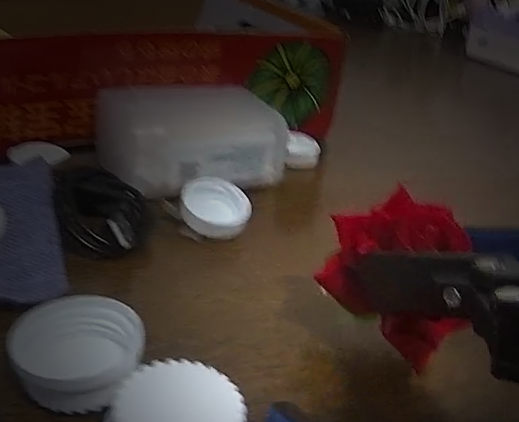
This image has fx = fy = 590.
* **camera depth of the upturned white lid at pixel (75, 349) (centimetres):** 16.1
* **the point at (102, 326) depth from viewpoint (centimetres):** 17.1
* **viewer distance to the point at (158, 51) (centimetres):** 30.2
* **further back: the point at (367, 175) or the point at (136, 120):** point at (367, 175)
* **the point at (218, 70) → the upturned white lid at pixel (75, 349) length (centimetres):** 20.4
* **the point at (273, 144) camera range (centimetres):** 28.8
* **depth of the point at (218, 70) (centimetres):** 32.4
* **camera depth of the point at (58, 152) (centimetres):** 28.7
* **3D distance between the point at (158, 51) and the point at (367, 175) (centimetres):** 14.0
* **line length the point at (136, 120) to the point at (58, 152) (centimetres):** 5.5
